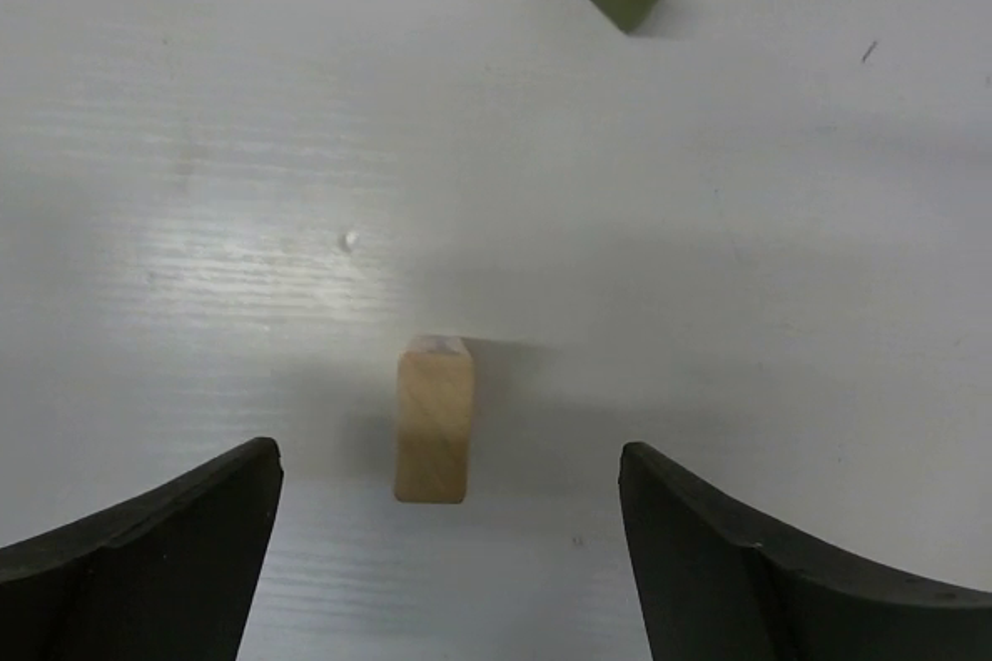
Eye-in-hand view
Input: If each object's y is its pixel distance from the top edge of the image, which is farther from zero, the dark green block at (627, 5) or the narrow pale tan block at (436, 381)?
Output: the narrow pale tan block
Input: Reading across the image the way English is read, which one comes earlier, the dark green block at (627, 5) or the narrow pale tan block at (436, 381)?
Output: the narrow pale tan block
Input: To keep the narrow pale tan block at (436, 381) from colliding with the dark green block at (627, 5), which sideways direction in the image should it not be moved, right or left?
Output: right
